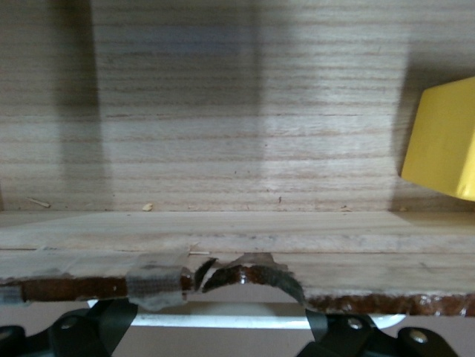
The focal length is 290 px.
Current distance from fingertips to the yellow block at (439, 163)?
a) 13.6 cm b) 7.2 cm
a)
